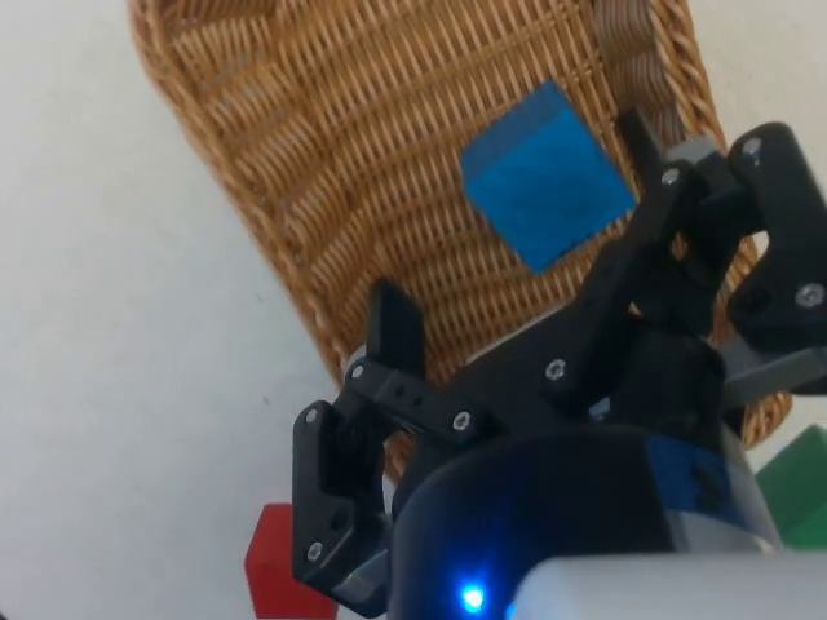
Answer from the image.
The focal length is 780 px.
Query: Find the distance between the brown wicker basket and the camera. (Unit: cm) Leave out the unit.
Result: 35.5
